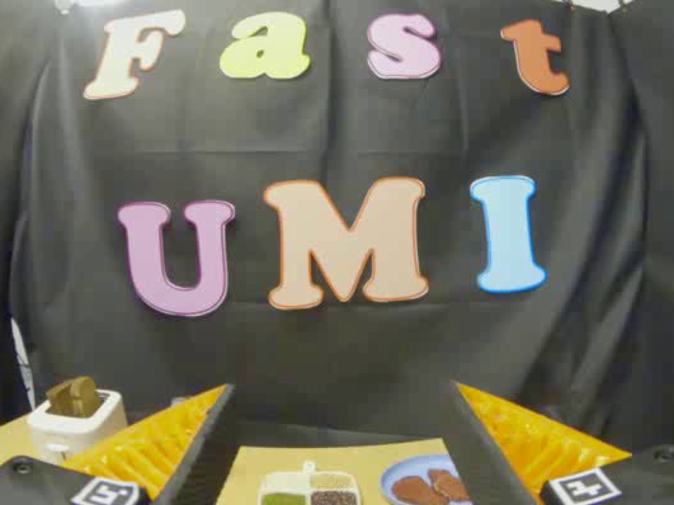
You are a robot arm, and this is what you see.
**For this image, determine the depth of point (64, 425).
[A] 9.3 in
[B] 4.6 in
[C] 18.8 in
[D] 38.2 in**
C

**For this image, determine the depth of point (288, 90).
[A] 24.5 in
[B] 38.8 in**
B

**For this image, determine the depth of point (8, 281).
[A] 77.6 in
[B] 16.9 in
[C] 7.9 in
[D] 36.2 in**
D

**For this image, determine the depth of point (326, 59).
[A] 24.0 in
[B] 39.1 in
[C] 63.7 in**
B

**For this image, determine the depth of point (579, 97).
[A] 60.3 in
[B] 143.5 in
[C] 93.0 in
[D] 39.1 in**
D

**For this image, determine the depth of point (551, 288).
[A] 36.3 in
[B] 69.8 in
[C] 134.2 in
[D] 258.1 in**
A

